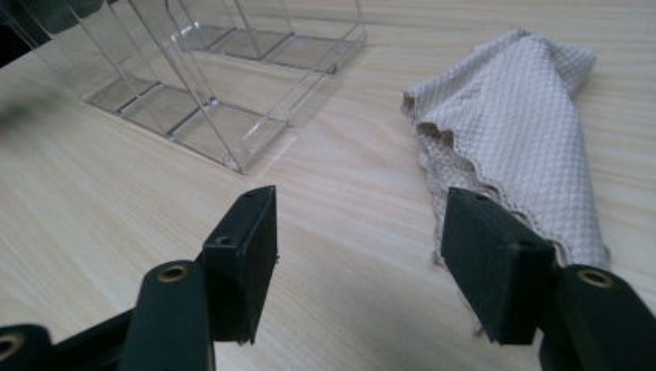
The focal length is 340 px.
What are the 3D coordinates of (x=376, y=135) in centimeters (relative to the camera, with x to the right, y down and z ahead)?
(2.9, -2.9, 19.3)

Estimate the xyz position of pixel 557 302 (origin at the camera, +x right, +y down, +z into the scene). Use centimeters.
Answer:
(4.3, 2.2, 6.2)

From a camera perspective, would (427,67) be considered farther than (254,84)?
No

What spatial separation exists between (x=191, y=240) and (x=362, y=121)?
4.68 inches

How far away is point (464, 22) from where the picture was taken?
0.24 metres

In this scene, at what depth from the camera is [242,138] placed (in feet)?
0.73

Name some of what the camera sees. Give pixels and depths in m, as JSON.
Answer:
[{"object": "cloth", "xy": [517, 132], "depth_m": 0.126}]

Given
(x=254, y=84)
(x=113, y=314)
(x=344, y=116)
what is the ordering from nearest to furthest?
(x=113, y=314) → (x=344, y=116) → (x=254, y=84)

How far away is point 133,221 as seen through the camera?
199 millimetres

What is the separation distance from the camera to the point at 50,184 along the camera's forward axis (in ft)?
0.81

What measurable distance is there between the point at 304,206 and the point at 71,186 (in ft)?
0.60

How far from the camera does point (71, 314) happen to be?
6.57 inches

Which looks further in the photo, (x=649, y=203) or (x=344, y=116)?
(x=344, y=116)

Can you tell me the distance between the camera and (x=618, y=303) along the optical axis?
0.186 feet

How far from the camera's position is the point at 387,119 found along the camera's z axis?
19.9 cm

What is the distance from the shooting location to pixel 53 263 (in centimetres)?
19.4

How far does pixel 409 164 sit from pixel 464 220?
0.302 feet

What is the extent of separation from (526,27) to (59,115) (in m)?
0.41
